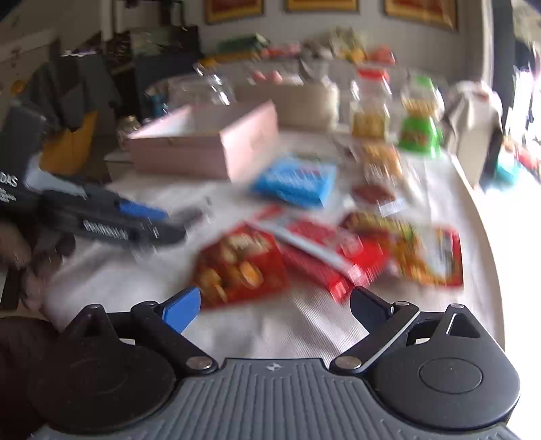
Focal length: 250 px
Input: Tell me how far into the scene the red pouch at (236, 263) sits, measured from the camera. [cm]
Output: about 19.4 cm
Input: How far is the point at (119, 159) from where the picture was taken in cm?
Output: about 84.6 cm
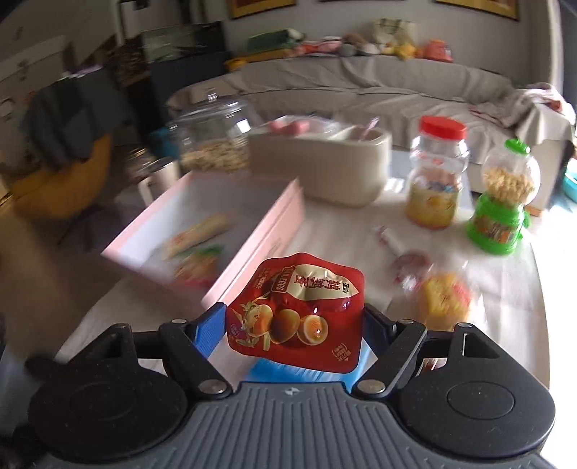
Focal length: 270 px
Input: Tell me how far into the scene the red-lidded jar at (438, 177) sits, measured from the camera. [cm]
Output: about 30.7 cm
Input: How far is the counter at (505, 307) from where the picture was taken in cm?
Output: about 23.0 cm
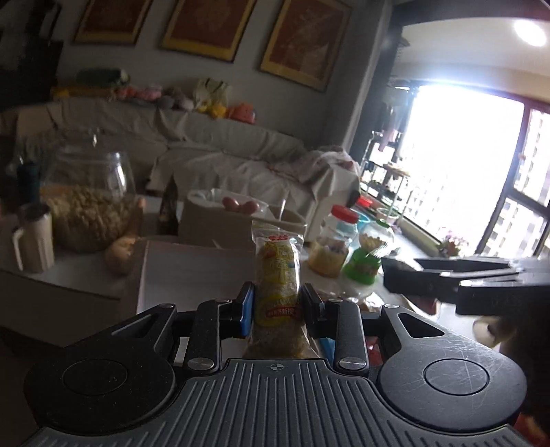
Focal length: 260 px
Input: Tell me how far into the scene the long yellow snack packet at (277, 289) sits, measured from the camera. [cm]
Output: about 13.2 cm
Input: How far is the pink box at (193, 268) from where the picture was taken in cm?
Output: about 37.1 cm
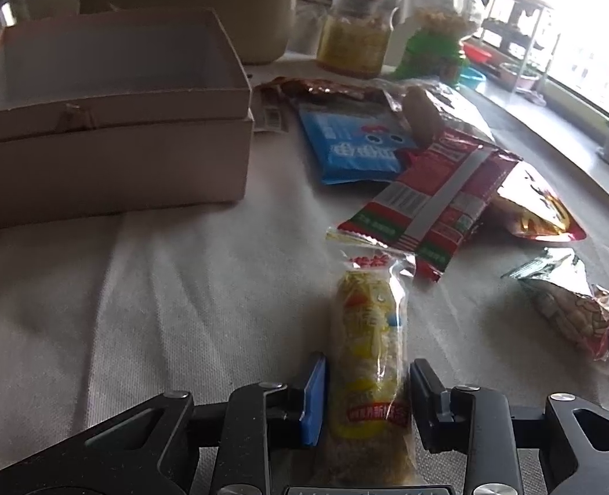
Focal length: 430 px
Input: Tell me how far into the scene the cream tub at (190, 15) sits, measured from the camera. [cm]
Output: about 32.3 cm
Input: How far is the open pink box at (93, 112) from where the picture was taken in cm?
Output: about 17.8 cm
